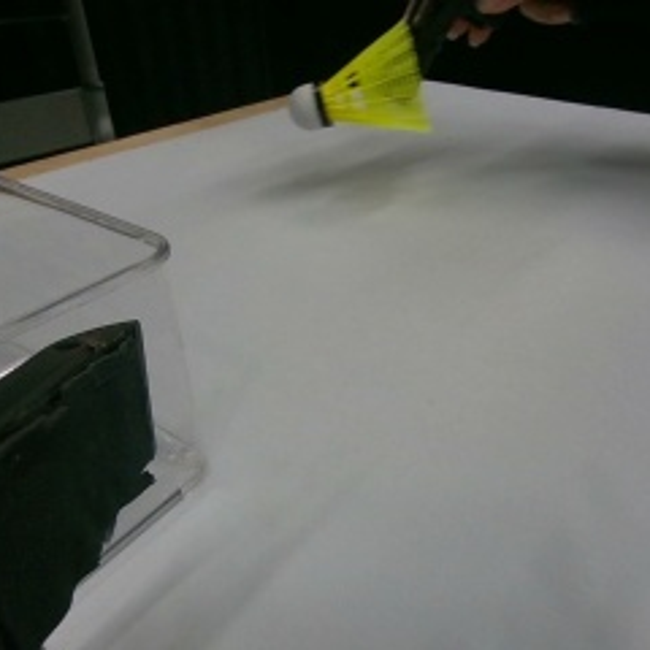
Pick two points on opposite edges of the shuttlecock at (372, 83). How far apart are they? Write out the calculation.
Actual size: about 7.8 cm
Opposite edges: (292, 98), (420, 75)
Size in pixels = sqrt((420 - 292)^2 + (98 - 75)^2) = 130 px
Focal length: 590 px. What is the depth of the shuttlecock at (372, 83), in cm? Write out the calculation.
Depth = focal length * actual size / size in pixels = 590 * 7.8 / 130 = 35.4 cm
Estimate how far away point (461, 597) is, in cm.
15.5
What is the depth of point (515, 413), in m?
0.22
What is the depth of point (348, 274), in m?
0.30
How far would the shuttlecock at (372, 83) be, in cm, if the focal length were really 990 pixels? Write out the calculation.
Depth = focal length * actual size / size in pixels = 990 * 7.8 / 130 = 59.4 cm
